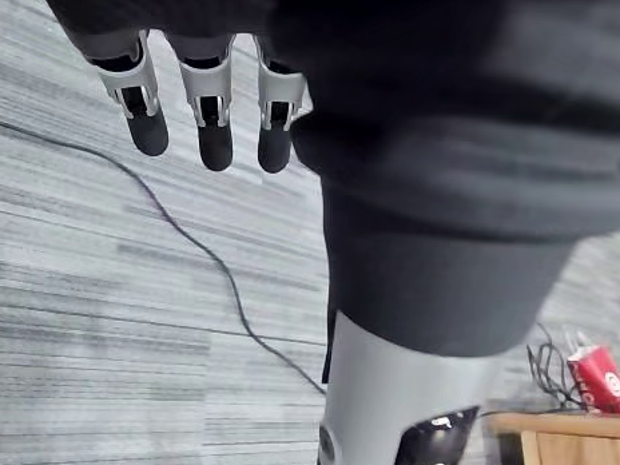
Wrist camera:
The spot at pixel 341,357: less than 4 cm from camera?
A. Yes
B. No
B
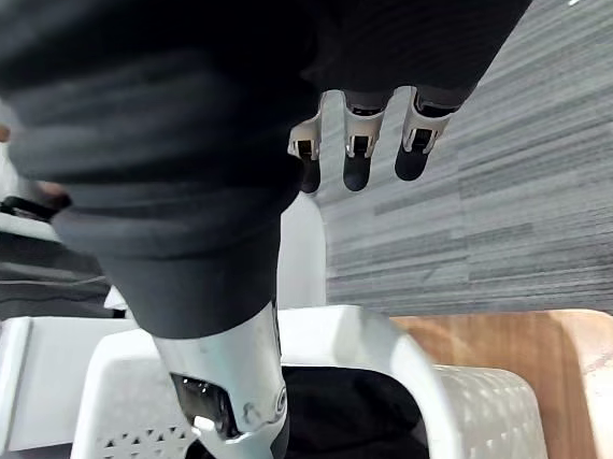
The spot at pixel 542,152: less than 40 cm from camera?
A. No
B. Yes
A
